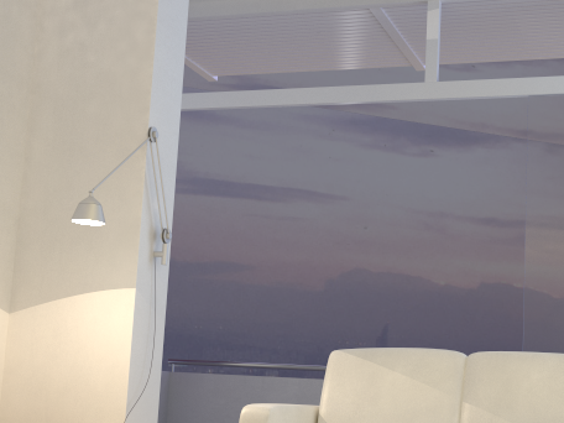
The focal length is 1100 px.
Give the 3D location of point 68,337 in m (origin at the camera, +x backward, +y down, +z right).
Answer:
(-5.45, 0.62, -1.06)

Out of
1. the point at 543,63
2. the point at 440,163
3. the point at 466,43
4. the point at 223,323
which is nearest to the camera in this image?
the point at 466,43

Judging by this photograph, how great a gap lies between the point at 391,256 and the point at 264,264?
5.25 feet

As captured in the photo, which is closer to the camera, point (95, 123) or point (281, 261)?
point (95, 123)

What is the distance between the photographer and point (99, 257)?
215 inches

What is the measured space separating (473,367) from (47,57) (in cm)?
273

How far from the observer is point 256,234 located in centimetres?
1240

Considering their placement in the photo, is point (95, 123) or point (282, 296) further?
point (282, 296)

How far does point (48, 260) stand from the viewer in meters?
5.56

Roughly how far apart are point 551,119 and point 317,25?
2106 millimetres

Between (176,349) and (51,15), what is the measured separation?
657 cm

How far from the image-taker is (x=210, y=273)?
12150 mm

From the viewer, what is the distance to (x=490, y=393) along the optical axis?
4.73 metres

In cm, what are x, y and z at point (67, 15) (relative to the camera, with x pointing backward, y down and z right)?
(-579, -103, -113)

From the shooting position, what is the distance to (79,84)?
5.69 m

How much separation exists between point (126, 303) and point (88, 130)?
93 centimetres

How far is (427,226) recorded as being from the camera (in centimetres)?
1316

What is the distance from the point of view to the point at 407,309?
1291 cm

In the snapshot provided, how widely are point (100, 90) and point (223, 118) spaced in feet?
22.4

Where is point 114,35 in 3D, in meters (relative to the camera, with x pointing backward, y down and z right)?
(-5.67, -0.91, -0.87)

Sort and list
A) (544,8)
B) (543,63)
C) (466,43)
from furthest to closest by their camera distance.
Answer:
(543,63) > (466,43) > (544,8)

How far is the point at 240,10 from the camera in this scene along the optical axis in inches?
330
